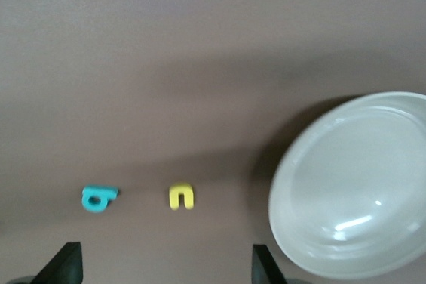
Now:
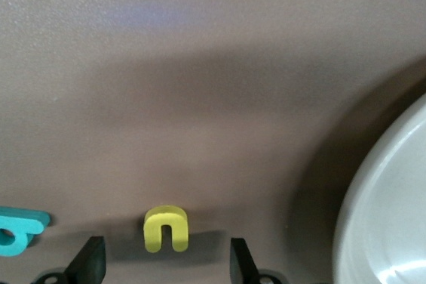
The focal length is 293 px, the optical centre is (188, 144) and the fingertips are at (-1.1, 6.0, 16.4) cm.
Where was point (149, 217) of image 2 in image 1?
[172, 189]
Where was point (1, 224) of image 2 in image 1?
[93, 194]
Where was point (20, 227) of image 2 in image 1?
[104, 195]
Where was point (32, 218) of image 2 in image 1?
[110, 190]
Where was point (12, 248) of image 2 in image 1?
[99, 206]
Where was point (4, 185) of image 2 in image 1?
[95, 172]
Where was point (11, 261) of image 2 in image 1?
[95, 215]
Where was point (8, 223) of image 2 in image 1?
[97, 192]
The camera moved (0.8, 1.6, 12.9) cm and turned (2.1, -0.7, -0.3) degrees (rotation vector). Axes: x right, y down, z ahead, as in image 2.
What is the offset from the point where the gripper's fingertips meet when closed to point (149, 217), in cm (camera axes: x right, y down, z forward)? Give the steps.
Same point in image 1: (172, 189)
Lens distortion: small
With the camera's turn undone = (172, 189) rotated by (-2.1, 0.7, 0.3) degrees = (175, 200)
Parallax in x = 175 - 149 = 26 px
Pixels from centre = 175 - 188 = -13 px
Depth = (focal length · move right - pixels from centre · move ahead) / parallax = (293 · 0.8 - (-13) · 12.9) / 26 = (234.4 - (-167.7)) / 26 = 402.1 / 26 = 15.5 cm
Right of the camera = (x - centre x) · depth / focal length = (149 - 188) · 15.5 / 293 = -2.1 cm
Down from the camera = (y - centre y) · depth / focal length = (217 - 144) · 15.5 / 293 = 3.9 cm
From the fingertips = (right, down, depth) - fingertips = (-2.1, 3.9, 15.5) - (-1.1, 6.0, 16.4) = (-1.0, -2.1, -0.9) cm
Would the fingertips close on that exact spot? no
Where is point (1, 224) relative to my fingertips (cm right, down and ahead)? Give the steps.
Same point in image 1: (93, 194)
Lens distortion: small
With the camera's turn undone = (93, 194) rotated by (-2.1, 0.7, 0.3) degrees = (96, 204)
Parallax in x = 96 - 1 = 95 px
Pixels from centre = 96 - 188 = -92 px
Depth = (focal length · move right - pixels from centre · move ahead) / parallax = (293 · 0.8 - (-92) · 12.9) / 95 = (234.4 - (-1186.8)) / 95 = 1421.2 / 95 = 15.0 cm
Right of the camera ≈ -9.8 cm
Down from the camera ≈ 4.1 cm
From the fingertips = (right, down, depth) - fingertips = (-9.8, 4.1, 15.0) - (-1.1, 6.0, 16.4) = (-8.7, -1.9, -1.4) cm
Would the fingertips close on that exact spot? no
